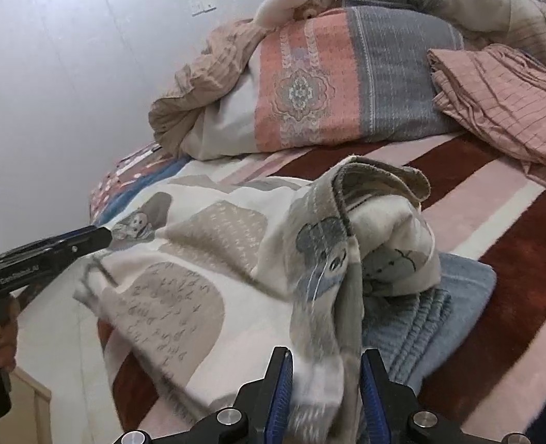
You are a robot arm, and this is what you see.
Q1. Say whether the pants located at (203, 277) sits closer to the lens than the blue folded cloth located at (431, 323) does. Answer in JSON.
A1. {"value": false}

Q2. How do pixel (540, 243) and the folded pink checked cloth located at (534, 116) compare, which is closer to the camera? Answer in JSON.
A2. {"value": "pixel (540, 243)"}

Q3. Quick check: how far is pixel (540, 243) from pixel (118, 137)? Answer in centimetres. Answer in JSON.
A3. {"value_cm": 196.8}

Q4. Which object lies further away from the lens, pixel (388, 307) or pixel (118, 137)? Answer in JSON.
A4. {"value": "pixel (118, 137)"}

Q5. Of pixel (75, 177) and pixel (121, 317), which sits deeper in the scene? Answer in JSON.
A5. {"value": "pixel (75, 177)"}

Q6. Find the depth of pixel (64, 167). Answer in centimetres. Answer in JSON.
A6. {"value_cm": 157.4}

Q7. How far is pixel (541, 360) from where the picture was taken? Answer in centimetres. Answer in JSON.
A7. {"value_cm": 12.9}

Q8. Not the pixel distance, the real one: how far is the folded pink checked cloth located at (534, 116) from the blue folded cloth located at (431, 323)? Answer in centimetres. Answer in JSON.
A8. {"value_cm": 31.0}

